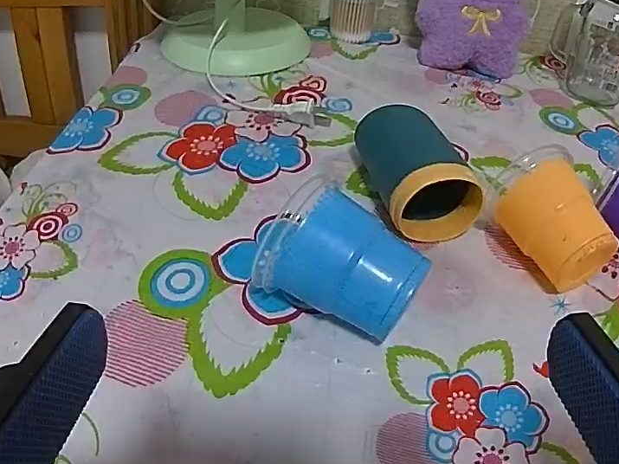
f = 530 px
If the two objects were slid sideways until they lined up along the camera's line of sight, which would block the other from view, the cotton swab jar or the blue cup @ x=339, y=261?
the blue cup
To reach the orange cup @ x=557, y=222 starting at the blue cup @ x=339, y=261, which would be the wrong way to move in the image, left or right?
left
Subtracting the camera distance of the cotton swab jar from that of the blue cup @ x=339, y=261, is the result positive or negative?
negative
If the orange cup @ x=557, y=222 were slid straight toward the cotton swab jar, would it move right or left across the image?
left
